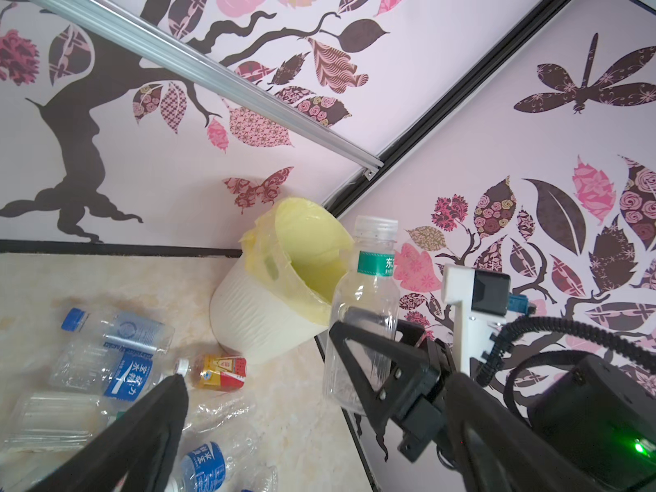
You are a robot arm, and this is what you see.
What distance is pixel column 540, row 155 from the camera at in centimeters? 58.5 cm
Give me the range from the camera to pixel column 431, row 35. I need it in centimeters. 52.3 cm
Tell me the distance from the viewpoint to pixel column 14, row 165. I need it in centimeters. 38.6 cm
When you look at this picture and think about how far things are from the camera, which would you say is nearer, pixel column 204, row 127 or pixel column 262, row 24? Pixel column 262, row 24
